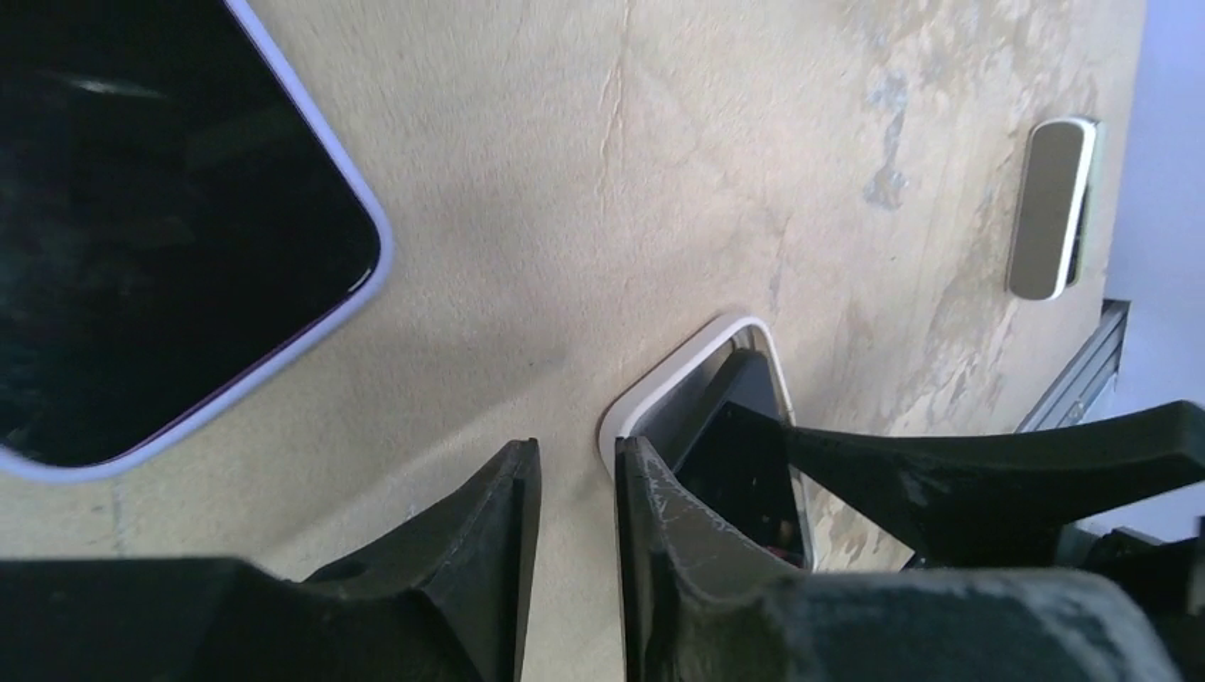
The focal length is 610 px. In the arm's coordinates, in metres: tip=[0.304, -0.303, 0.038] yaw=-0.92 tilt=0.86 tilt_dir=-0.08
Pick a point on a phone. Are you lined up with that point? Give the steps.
Phone: pixel (198, 237)
Going straight down, the gripper lands at: (518, 416)
Error right in the image ≈ -0.071 m
Error up in the image ≈ 0.052 m
Image right, in the arm's axes = (cos(yaw), sin(yaw)) = (cos(-0.92), sin(-0.92)) = (0.606, -0.796)
Image up, in the arm's axes = (-sin(yaw), cos(yaw)) = (0.796, 0.606)
Move = error right × image right + error up × image up = -0.071 × (0.606, -0.796) + 0.052 × (0.796, 0.606) = (-0.002, 0.088) m
Target = tip + move = (0.304, -0.303) + (-0.002, 0.088) = (0.302, -0.215) m
Length of the move = √((-0.002)² + 0.088²) = 0.088 m
Lined up (within 0.02 m)? 0.088 ≥ 0.02, so no
